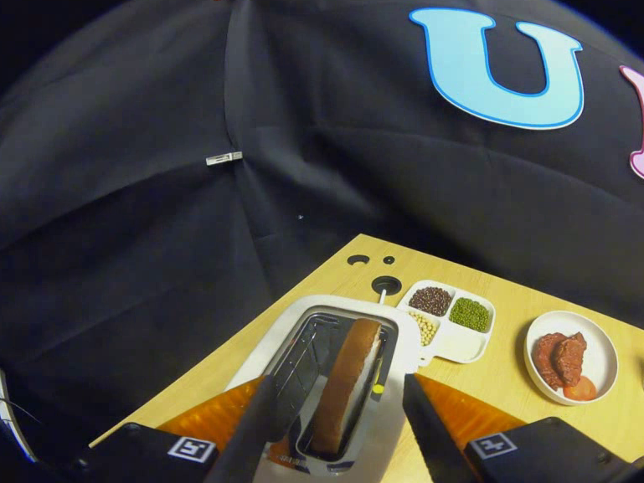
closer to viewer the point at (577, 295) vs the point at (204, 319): The point at (577, 295).
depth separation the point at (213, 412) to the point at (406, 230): 0.535 m.
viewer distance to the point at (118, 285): 0.502 m.
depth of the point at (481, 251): 0.523 m.
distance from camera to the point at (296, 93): 0.595 m.
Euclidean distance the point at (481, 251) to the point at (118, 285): 0.821 m.
